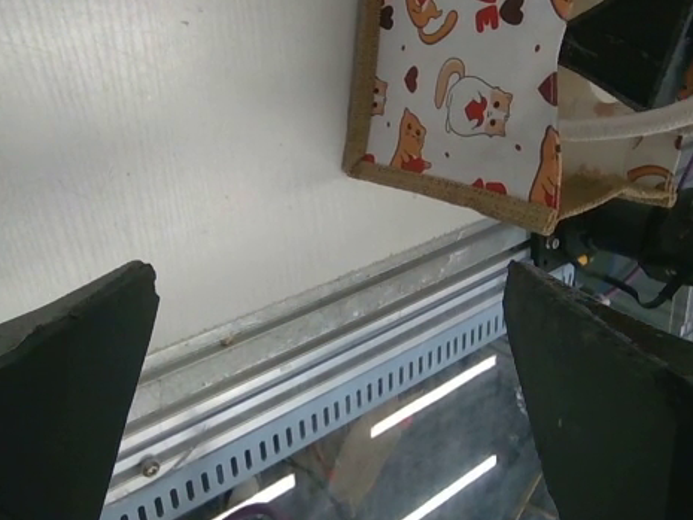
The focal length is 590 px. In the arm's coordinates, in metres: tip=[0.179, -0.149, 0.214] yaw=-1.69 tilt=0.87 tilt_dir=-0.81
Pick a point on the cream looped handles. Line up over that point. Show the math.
Cream looped handles: at (687, 116)
Spot straight below the gripper: (110, 158)
Error right in the picture ≈ 0.151 m
Error up in the picture ≈ 0.030 m
Picture right, in the arm's axes = (cos(yaw), sin(yaw)) = (cos(-1.69), sin(-1.69)) = (-0.119, -0.993)
Picture up, in the arm's axes = (-sin(yaw), cos(yaw)) = (0.993, -0.119)
Move = error right * picture right + error up * picture up = 0.151 * (-0.119, -0.993) + 0.030 * (0.993, -0.119) = (0.012, -0.154) m
New position = tip + move = (0.179, -0.149) + (0.012, -0.154) = (0.191, -0.303) m
Length of the move = sqrt(0.012^2 + (-0.154)^2) = 0.154 m
Lined up already (within 0.02 m)? 0.154 >= 0.02, so no
